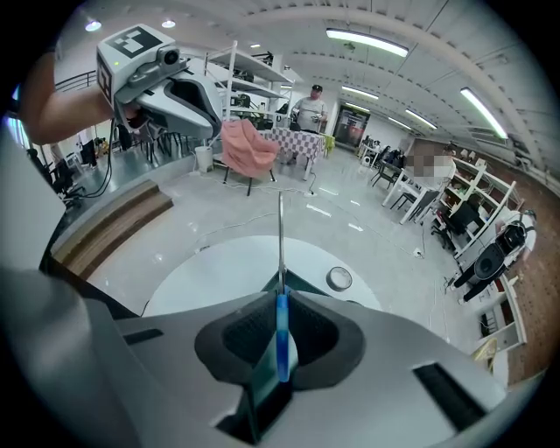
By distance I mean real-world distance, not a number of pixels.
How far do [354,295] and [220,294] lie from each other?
0.436m

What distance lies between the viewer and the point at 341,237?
2.091 meters

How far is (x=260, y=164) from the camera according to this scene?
2.333 metres

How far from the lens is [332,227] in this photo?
225.2cm

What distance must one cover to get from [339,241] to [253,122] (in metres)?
3.886

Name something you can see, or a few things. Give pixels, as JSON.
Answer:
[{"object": "blue-handled steel scissors", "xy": [280, 341]}]

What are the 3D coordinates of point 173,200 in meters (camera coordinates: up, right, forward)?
(0.491, -2.061, 2.133)

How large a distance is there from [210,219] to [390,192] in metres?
4.224

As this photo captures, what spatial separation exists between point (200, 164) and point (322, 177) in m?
3.503

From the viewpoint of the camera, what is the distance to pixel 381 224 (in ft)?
8.454

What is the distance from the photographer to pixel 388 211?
10.212ft

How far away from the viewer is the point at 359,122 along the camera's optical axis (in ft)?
20.158

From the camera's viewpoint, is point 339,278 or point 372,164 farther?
point 372,164

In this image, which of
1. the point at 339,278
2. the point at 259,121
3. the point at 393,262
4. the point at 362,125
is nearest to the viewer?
the point at 339,278

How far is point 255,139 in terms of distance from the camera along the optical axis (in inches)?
101.15

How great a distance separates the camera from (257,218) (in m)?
2.135

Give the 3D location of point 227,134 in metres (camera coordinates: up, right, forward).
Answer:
(1.759, -1.003, 2.141)

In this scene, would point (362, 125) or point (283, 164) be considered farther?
point (362, 125)
